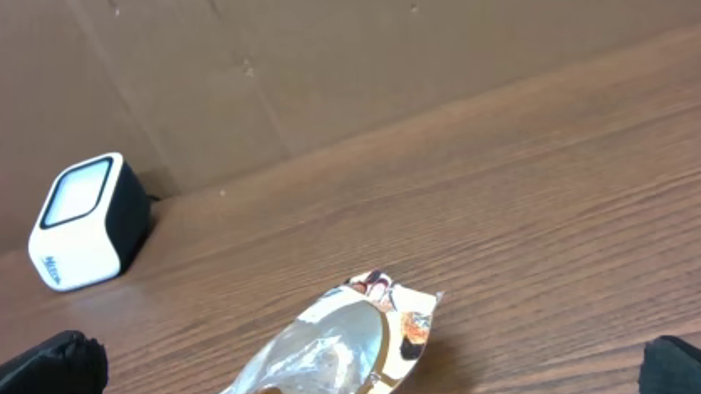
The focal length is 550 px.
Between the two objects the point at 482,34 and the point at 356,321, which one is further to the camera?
the point at 482,34

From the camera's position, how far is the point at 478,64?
1.908ft

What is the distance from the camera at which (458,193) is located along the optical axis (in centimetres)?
44.8

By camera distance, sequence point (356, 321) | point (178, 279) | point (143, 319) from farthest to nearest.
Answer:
point (178, 279), point (143, 319), point (356, 321)

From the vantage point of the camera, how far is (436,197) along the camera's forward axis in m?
0.460

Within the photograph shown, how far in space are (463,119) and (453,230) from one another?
18.6 centimetres

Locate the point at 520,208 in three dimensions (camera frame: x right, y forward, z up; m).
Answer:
(0.128, 0.400, -0.009)

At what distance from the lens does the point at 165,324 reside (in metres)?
0.461

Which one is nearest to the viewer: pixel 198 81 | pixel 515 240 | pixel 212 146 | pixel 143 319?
pixel 515 240

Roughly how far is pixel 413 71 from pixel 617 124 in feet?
0.753

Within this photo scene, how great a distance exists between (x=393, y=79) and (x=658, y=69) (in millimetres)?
266

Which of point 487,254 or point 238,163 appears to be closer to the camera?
point 487,254

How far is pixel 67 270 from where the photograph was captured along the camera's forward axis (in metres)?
0.559

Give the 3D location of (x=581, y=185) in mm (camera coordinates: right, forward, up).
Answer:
(172, 395, 9)

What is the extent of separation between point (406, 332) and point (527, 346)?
0.073 m

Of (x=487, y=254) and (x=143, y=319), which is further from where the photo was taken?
(x=143, y=319)

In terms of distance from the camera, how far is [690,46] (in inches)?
19.74

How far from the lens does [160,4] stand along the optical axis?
22.44 inches

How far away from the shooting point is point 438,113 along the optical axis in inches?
23.57

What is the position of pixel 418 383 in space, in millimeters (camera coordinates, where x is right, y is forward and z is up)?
(39, 310, -104)

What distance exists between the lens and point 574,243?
348mm

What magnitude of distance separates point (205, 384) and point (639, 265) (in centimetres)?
28.8

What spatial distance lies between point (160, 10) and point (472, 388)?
489 mm
